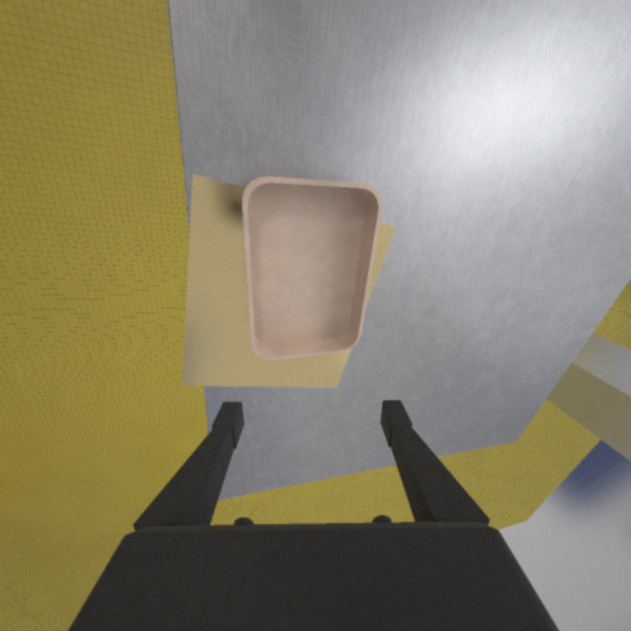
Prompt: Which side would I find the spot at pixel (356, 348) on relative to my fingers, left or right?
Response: right

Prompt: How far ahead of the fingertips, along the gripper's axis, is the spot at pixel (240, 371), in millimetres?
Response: 301

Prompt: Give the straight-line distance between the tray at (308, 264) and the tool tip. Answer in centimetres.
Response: 30.0

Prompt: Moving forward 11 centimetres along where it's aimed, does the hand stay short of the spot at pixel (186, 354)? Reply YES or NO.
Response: YES.

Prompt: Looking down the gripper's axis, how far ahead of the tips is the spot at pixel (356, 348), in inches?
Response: 13.9

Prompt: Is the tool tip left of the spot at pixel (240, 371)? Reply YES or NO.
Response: NO.

